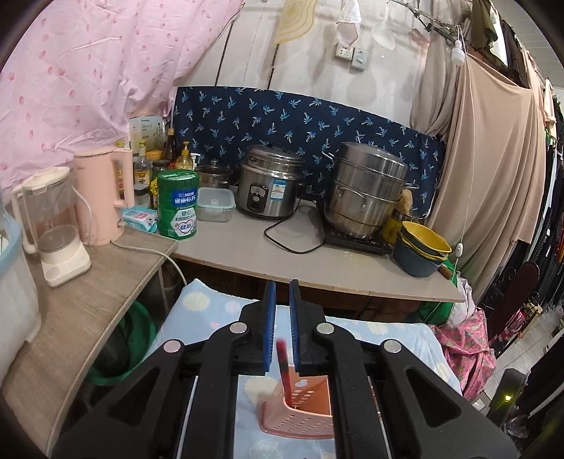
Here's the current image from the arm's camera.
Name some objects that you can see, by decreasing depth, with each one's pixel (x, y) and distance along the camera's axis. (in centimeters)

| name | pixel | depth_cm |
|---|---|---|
| yellow plastic basin | [428, 238] | 77.4 |
| silver rice cooker | [270, 183] | 76.0 |
| clear plastic container | [214, 204] | 71.0 |
| stainless steel steamer pot | [367, 182] | 66.7 |
| green milk powder can | [177, 189] | 52.1 |
| green plastic tub | [143, 333] | 51.2 |

